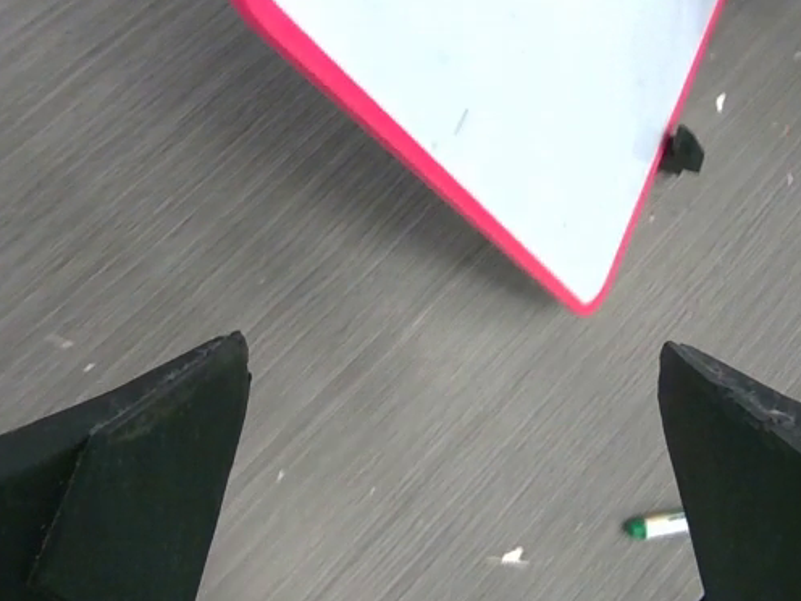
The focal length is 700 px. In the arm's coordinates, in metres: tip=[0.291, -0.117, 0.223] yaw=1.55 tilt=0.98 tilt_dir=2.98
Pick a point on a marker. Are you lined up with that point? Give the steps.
Marker: at (666, 524)
Where the gripper would land if lowered straight down: (373, 343)
Gap right in the picture ≈ 0.157 m
Gap up in the picture ≈ -0.097 m
Picture right, in the arm's axes = (cos(yaw), sin(yaw)) = (cos(1.55), sin(1.55)) = (0.021, 1.000)
Picture up, in the arm's axes = (-sin(yaw), cos(yaw)) = (-1.000, 0.021)
Move = gap right × picture right + gap up × picture up = 0.157 × (0.021, 1.000) + (-0.097) × (-1.000, 0.021) = (0.100, 0.155) m
Goal = tip + move = (0.291, -0.117) + (0.100, 0.155) = (0.391, 0.038) m
Distance to move = √(0.100² + 0.155²) = 0.184 m
Lined up (within 0.02 m)? 0.184 ≥ 0.02, so no
